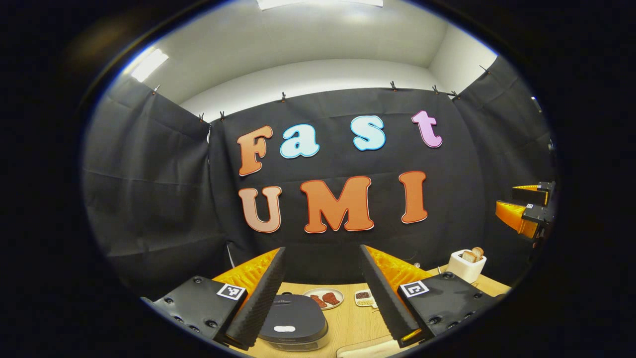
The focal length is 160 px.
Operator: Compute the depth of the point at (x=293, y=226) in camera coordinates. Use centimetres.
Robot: approx. 86.6 cm
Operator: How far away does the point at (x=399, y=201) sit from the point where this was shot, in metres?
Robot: approx. 0.733 m
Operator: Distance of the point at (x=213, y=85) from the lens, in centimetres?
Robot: approx. 138.1 cm
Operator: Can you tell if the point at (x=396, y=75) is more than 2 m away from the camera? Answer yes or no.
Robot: no
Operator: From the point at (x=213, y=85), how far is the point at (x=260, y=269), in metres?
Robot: approx. 2.409 m
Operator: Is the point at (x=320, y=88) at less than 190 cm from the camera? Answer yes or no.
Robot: yes
